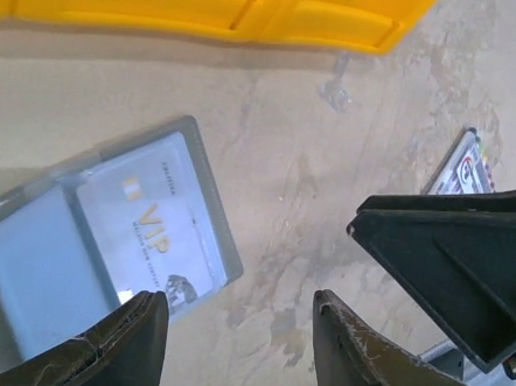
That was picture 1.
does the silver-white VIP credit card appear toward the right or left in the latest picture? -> left
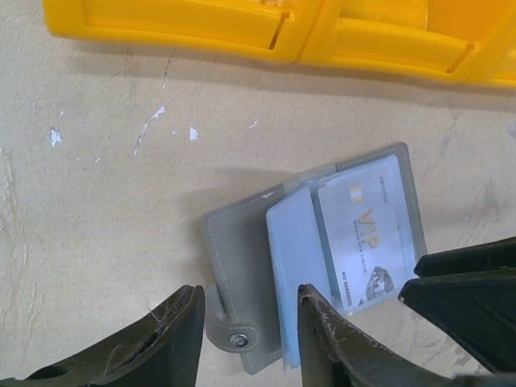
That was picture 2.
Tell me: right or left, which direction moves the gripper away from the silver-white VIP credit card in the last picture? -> left
